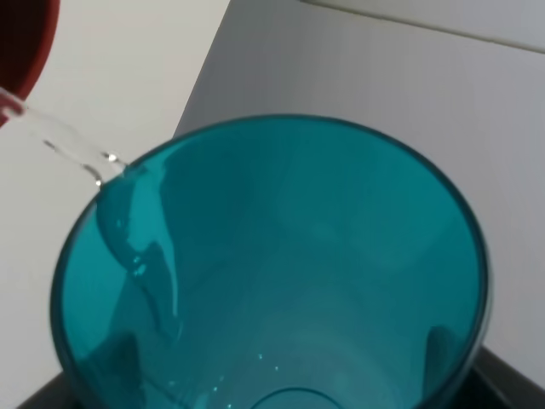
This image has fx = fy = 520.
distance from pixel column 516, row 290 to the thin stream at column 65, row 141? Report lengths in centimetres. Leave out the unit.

32.4

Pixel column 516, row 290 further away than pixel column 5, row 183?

Yes.

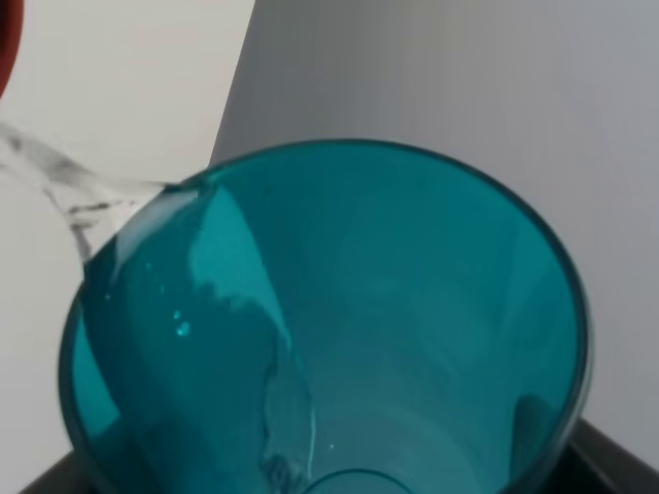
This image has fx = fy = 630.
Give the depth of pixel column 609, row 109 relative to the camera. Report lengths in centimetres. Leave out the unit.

38.7

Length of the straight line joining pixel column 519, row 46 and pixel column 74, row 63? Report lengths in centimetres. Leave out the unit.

27.4

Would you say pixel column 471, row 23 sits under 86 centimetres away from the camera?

Yes.

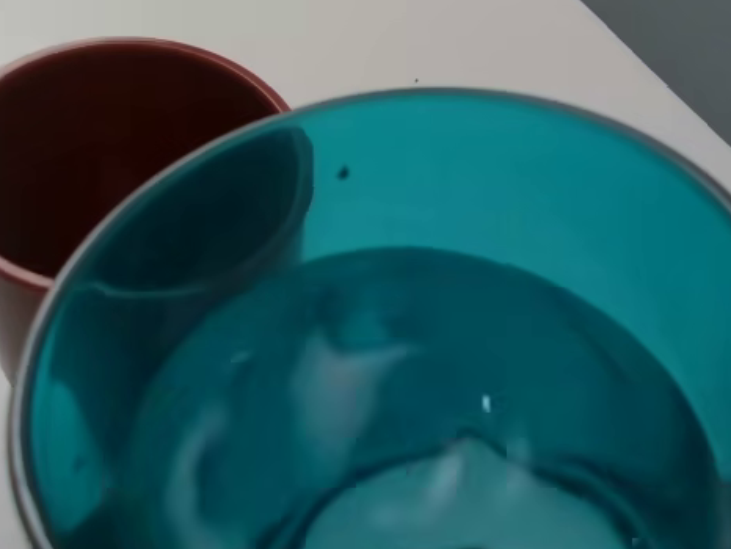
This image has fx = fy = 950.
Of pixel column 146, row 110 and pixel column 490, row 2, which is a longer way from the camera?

pixel column 490, row 2

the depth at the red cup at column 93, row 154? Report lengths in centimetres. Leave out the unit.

27.7

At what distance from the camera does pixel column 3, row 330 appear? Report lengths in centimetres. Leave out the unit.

23.4

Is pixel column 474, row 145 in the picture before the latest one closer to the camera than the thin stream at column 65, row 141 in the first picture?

No.

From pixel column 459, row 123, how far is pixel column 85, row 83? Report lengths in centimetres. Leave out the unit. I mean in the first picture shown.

27.8

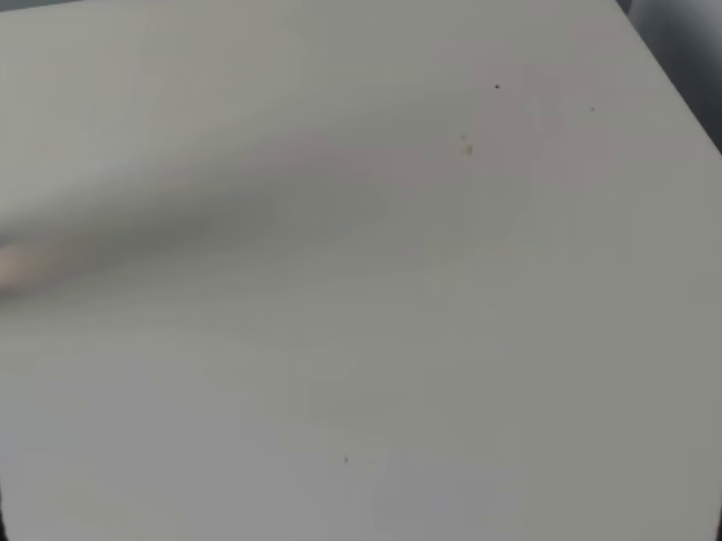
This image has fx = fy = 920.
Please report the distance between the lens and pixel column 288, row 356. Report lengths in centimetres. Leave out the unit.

44.3

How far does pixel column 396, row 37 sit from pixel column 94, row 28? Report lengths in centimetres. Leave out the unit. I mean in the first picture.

25.4

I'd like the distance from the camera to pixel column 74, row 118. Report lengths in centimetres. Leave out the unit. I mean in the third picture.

26.5

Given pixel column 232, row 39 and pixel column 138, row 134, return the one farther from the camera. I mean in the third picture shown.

pixel column 232, row 39

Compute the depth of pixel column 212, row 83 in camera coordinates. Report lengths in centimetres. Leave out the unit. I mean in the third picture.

26.4

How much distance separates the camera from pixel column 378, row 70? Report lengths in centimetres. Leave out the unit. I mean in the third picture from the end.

43.9

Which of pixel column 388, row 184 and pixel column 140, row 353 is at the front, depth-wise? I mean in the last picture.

pixel column 140, row 353

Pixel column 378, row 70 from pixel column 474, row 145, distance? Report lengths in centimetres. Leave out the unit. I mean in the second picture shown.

8.7

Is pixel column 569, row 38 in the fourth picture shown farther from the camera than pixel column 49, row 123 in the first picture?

Yes.

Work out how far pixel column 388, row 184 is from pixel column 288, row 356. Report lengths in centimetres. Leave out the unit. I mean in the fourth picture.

12.7

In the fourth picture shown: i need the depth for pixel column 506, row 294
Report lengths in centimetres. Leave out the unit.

46.4

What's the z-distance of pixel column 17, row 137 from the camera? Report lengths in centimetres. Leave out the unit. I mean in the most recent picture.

54.3

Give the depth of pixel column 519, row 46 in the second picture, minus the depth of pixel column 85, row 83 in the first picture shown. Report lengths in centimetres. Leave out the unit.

11.8

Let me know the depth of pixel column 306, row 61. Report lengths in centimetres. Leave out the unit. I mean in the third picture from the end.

45.7

